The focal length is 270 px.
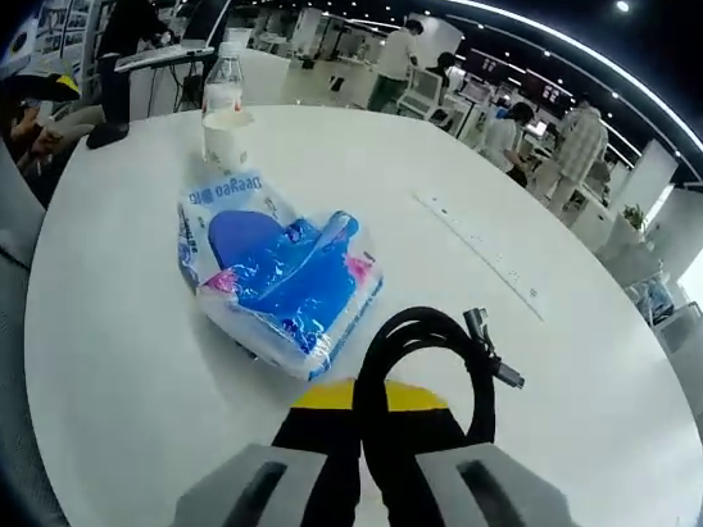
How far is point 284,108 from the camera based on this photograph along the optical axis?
611mm

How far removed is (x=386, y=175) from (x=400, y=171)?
0.166ft

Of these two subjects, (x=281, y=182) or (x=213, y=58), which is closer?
(x=281, y=182)

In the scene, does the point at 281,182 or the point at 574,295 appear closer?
the point at 281,182

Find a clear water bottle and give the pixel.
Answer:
(223,78)

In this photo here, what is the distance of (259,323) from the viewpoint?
6.10 inches

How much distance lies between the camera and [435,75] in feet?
7.371

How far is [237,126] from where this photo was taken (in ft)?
0.943

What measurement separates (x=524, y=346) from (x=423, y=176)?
0.381 m

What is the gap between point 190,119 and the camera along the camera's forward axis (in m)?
0.444

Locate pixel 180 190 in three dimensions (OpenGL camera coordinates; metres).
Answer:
(-0.219, 0.092, -0.286)

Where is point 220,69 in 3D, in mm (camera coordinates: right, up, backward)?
(-179, 254, -259)

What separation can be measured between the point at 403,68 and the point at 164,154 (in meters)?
3.486

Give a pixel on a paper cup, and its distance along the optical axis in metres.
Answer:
[227, 136], 0.261 metres

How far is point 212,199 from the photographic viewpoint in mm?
273

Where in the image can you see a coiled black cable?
(431,348)

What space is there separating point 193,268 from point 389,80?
3721 millimetres

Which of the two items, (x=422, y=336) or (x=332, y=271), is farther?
(x=332, y=271)

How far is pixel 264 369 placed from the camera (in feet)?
0.591

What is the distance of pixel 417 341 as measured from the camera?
0.146 m
